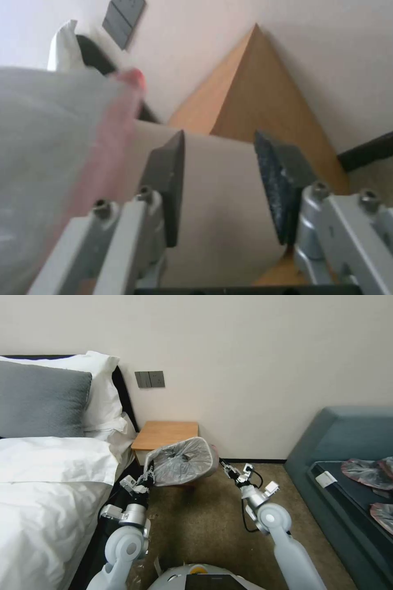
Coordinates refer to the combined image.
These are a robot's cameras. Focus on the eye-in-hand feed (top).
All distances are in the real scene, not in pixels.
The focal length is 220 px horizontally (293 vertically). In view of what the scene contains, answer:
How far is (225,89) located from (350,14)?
0.319 m

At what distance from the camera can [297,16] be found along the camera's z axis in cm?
48.4

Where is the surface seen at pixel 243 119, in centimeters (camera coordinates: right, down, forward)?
(8.3, -3.7, 37.2)

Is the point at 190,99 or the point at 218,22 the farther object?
the point at 190,99

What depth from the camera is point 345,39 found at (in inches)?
18.73

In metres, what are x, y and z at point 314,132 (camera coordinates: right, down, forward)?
(0.317, -0.030, 0.561)

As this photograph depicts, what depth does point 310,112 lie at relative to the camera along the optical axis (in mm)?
588

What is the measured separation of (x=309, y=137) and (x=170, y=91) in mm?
453

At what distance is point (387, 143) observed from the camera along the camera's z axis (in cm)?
55.3

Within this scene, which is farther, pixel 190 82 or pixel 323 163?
pixel 190 82

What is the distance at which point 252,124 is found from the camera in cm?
38.1

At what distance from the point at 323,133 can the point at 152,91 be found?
0.574 m

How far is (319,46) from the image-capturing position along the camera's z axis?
1.648 feet

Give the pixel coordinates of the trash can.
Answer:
(219, 205)

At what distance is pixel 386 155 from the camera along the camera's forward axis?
1.860ft

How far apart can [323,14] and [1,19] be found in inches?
44.40

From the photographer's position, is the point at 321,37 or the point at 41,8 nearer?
the point at 321,37

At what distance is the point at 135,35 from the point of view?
2.231 ft
